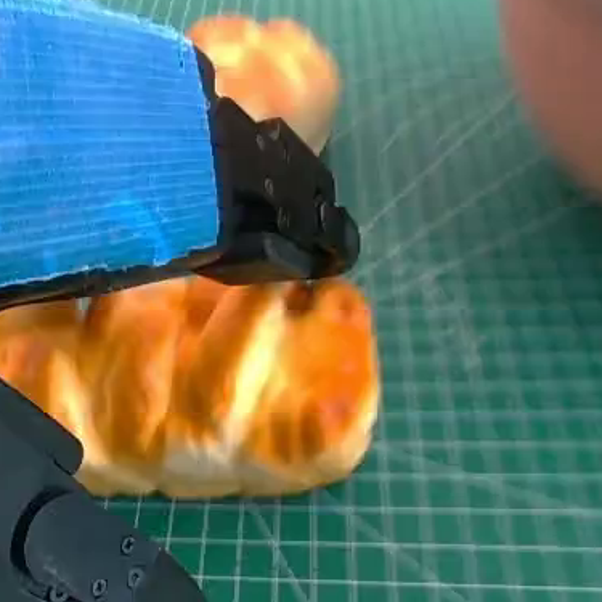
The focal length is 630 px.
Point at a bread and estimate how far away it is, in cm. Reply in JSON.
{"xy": [275, 68], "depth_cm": 21.8}
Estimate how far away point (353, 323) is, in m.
0.15
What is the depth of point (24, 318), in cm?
15.1
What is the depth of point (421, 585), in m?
0.15
